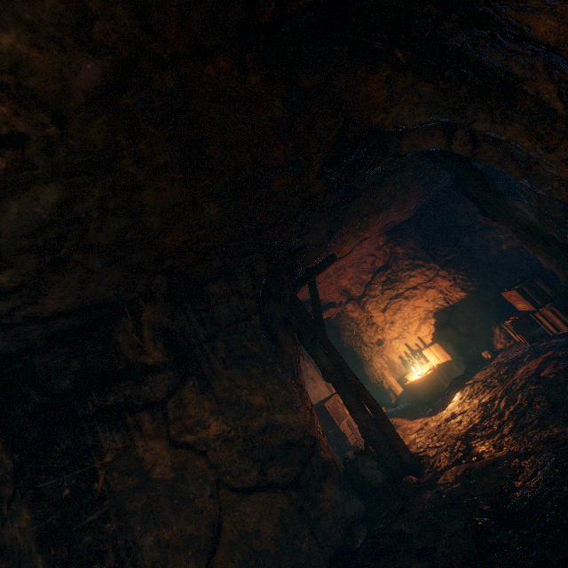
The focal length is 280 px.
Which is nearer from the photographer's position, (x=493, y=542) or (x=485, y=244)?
(x=493, y=542)

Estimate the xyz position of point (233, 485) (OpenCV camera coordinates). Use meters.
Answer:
(-0.70, 2.84, 3.99)

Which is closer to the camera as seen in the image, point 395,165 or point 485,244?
point 395,165

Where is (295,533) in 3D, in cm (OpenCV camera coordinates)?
(16, 364, 414)

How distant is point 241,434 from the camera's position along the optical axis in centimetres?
438

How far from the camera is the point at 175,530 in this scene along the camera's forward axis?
320cm

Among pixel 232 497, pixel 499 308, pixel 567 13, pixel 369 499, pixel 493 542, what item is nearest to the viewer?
pixel 567 13

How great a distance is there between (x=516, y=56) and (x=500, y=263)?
7.49 meters

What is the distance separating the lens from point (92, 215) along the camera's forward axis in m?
2.56

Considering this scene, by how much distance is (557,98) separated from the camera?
2193 mm

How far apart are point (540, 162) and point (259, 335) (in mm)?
4630

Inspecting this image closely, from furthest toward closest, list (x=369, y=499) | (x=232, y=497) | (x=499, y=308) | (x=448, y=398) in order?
(x=499, y=308) > (x=448, y=398) > (x=369, y=499) > (x=232, y=497)

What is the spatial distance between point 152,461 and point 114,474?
42 cm

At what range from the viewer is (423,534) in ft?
11.1

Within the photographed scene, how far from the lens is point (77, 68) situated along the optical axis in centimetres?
175

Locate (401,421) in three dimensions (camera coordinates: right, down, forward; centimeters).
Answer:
(326, 380, 788)

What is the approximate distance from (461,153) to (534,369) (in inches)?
169

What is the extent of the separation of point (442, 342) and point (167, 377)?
7866mm

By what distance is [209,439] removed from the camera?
4.05m

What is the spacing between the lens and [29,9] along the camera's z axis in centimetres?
148

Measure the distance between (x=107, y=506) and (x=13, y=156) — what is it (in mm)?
3381

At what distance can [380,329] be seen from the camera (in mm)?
10133

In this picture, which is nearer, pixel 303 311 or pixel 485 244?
pixel 303 311
